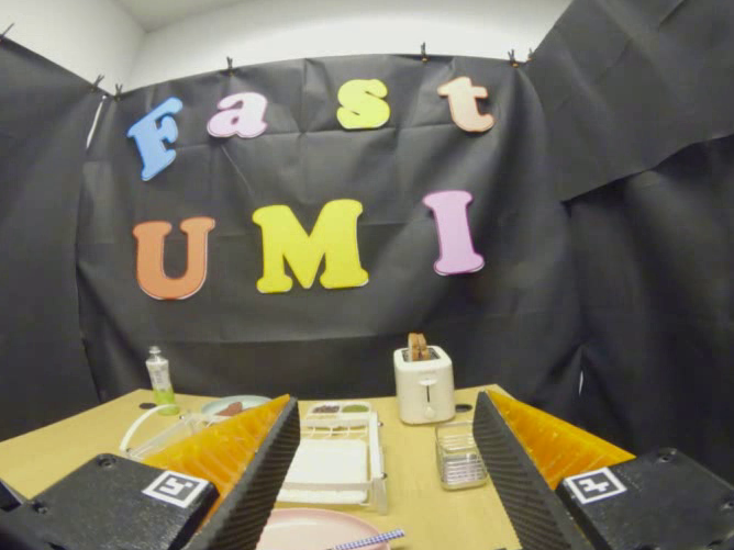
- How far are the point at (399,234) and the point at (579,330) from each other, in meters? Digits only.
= 0.719
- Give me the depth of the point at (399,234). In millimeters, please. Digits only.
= 1095
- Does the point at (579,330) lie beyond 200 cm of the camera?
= no
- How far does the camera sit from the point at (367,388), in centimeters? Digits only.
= 103.0
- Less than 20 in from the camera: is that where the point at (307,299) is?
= no
